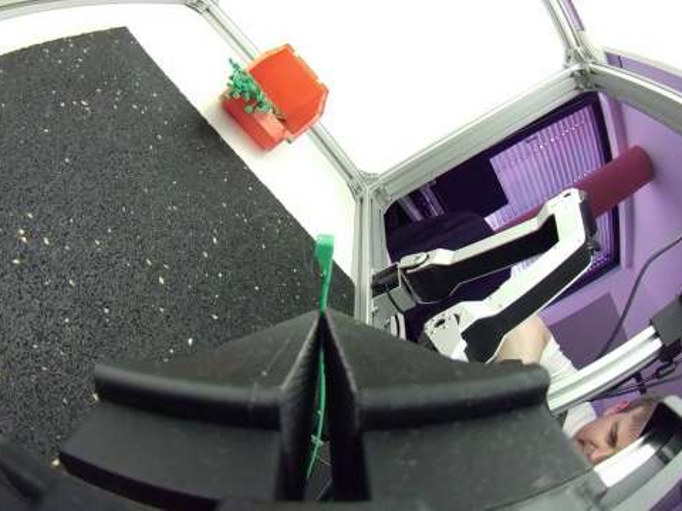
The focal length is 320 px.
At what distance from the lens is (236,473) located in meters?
0.03

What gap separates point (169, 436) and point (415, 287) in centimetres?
49.9

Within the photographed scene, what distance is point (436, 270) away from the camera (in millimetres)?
480

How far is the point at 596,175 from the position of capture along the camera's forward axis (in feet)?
6.35

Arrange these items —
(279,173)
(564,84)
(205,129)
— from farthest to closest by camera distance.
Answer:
(564,84) > (279,173) > (205,129)

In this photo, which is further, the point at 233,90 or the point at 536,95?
the point at 536,95

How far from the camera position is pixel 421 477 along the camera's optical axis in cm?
2.9

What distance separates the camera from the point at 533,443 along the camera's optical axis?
3.2 cm

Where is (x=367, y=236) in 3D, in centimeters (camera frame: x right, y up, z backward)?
(5.6, 4.0, -68.2)

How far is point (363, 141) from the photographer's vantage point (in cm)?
80.4

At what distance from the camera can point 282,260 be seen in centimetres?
42.5

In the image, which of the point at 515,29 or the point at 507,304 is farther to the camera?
the point at 515,29

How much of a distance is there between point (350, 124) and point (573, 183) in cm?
262.4

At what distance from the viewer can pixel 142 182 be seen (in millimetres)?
271

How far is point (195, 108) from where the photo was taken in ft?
1.29

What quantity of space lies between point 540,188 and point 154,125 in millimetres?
3030

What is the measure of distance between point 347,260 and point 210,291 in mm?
351

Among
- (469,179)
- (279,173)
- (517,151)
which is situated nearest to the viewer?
(279,173)

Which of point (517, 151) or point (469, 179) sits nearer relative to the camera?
point (469, 179)

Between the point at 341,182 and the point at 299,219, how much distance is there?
1.022 ft

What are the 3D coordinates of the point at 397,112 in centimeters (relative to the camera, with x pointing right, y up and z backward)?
(14.6, 35.7, -74.9)

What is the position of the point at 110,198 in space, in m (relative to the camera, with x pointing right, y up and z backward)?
(-0.205, 0.048, -0.231)

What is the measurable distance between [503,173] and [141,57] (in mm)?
2772
